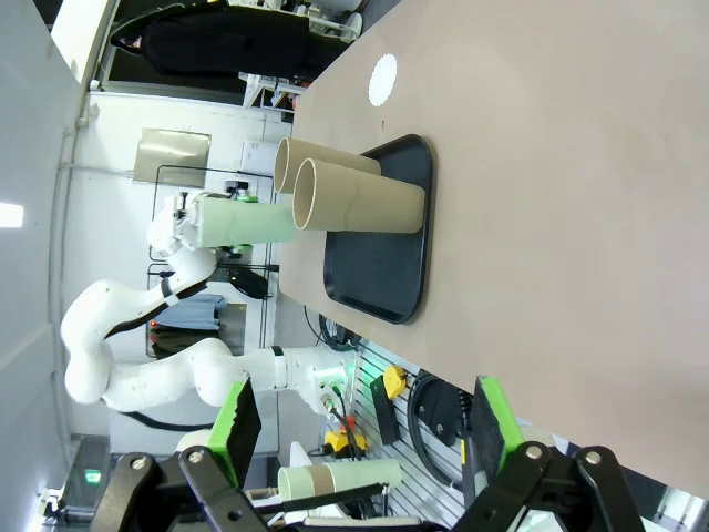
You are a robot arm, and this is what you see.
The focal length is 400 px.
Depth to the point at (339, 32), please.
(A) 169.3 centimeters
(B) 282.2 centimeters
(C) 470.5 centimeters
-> B
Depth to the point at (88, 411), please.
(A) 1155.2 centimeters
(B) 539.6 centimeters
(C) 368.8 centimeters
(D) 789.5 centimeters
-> C
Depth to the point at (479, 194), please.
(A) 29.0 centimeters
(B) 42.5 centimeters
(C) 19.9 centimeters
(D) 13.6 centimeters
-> B
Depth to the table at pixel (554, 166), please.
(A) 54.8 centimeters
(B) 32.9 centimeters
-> B
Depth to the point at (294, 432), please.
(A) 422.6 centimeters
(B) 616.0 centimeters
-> A
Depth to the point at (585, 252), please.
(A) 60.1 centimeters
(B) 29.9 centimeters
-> B
